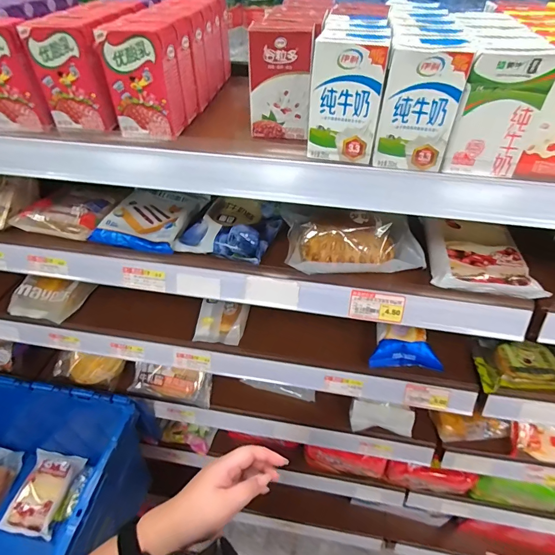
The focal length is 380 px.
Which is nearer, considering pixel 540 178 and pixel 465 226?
pixel 540 178

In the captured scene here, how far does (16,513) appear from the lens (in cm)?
89.5

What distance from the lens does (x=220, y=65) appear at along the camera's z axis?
1.794ft

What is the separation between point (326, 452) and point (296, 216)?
2.057 ft

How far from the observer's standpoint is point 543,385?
1.954ft

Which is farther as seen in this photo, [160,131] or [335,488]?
[335,488]

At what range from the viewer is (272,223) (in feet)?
1.835

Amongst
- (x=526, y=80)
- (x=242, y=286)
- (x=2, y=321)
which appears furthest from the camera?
(x=2, y=321)

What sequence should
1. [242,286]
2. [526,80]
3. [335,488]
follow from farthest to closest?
[335,488]
[242,286]
[526,80]

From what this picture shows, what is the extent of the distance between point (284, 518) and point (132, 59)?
3.948 ft

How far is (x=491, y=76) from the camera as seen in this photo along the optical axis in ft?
1.044

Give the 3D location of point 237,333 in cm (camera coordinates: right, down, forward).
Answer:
(-6.9, 9.7, 66.4)

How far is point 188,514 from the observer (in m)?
0.416

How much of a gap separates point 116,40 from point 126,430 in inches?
25.95

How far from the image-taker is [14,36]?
37.5cm

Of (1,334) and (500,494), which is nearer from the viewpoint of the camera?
(1,334)

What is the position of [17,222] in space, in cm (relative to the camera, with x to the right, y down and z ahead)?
(-39.0, -8.2, 57.4)

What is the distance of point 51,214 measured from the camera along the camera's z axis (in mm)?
578

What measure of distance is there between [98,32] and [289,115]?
19.9 centimetres

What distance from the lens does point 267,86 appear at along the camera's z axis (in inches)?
15.82

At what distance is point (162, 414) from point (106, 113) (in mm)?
655

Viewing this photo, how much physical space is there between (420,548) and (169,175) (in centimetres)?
125.7

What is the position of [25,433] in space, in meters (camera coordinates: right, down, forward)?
(-0.677, 0.419, 1.027)
